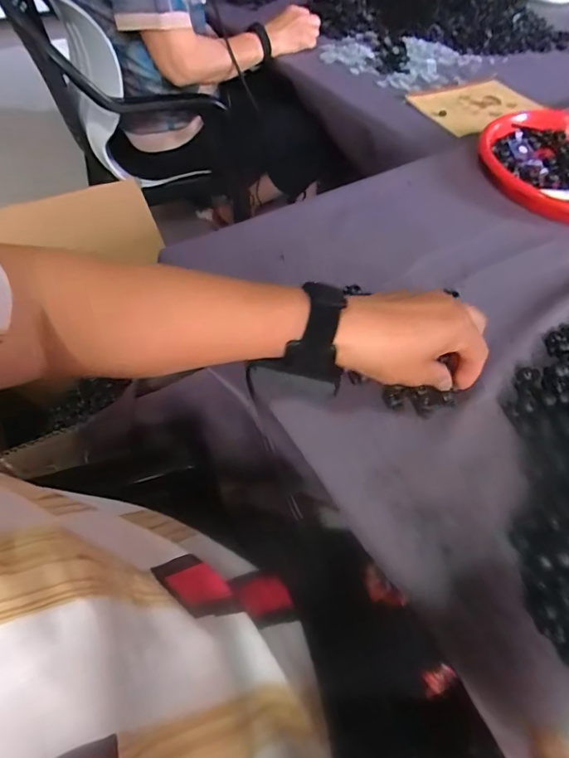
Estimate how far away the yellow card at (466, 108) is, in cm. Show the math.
Edges: (406, 96), (542, 107)
Real span ~ 24.8 cm
Apparent span = sqrt((542 - 406)**2 + (107 - 96)**2) = 136 px
Focal length ~ 460 px
Distance from the camera = focal length * real span / apparent span = 460 * 24.8 / 136 = 83.9 cm
